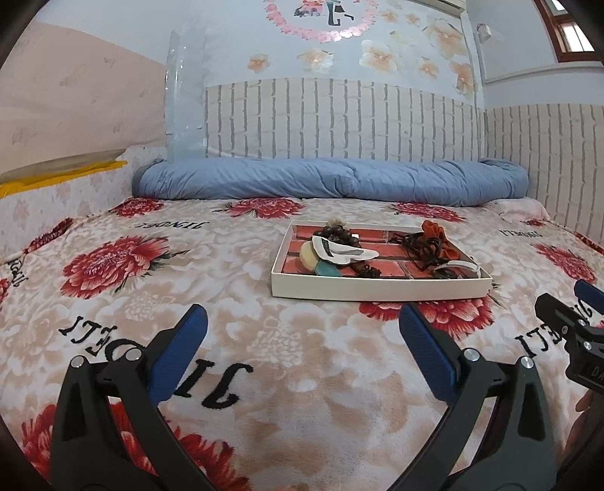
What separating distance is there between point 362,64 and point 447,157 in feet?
2.544

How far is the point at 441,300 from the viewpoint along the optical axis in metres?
0.284

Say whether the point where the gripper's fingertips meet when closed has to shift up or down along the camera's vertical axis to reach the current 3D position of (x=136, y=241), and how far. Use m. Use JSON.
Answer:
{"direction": "up", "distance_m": 0.033}

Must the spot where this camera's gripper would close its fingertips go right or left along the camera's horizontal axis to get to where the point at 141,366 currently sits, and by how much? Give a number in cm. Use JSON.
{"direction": "left", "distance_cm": 5.4}

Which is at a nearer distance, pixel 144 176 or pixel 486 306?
pixel 486 306

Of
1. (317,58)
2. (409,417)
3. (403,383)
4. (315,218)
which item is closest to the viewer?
(409,417)

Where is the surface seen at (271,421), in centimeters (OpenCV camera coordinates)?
(-2.3, 13.7, 13.6)

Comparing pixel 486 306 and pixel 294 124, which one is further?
pixel 294 124

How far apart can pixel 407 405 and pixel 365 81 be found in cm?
142.3

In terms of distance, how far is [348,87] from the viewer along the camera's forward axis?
1091 mm

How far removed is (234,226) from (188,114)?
3.472 feet

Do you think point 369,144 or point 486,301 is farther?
point 369,144

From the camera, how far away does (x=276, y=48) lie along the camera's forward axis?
1.004 meters

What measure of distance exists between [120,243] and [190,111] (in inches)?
41.79

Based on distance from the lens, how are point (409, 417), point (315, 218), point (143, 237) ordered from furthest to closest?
point (315, 218)
point (143, 237)
point (409, 417)

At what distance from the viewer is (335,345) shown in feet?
0.724

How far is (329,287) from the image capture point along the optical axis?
28.0cm

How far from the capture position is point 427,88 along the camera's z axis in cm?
105.3

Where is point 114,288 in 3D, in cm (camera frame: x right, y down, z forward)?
(-29.4, 7.6, 27.3)

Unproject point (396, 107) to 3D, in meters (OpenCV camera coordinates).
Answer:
(0.555, -0.774, 1.118)

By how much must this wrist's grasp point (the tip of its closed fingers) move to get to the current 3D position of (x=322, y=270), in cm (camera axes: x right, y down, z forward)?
(2.9, 0.7, 19.2)

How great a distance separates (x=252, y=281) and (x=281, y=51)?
1334 millimetres

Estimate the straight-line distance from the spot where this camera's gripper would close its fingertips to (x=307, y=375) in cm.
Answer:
10.1

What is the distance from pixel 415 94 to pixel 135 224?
5.040 feet

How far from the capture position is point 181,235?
19.53 inches

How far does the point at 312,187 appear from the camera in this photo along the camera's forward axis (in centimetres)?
87.4

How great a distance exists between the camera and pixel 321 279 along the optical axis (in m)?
0.276
